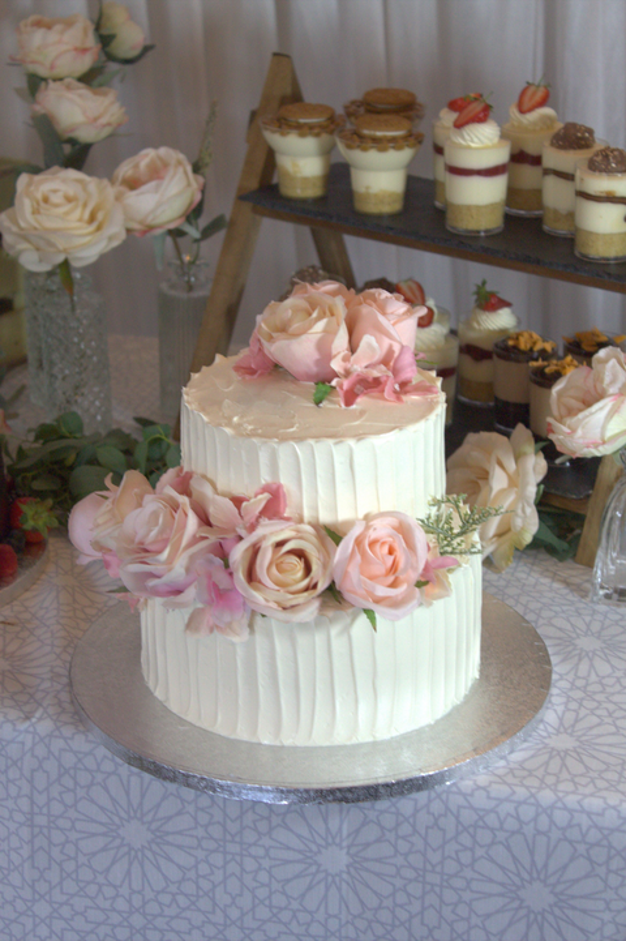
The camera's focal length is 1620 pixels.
Prompt: I need to know which of the floral arrangement on cake @ x=265, y=554 and the clear glass vase @ x=179, y=329 is farther from the camera.
a: the clear glass vase b: the floral arrangement on cake
Response: a

Prompt: What's the overall length of the floral arrangement on cake @ x=265, y=554?
a: 0.237 metres b: 0.111 metres
Response: a

Prompt: Can you tell me whether the glass bottle vase @ x=68, y=349 or the round cake drum is closer to the camera?
a: the glass bottle vase b: the round cake drum
Response: b

Prompt: What would you say the width of the glass bottle vase @ x=68, y=349 is?
a: 0.072 metres b: 0.024 metres c: 0.014 metres d: 0.042 metres
Response: a

Prompt: Determine the length of the round cake drum.
a: 0.275 metres b: 0.411 metres
Response: a

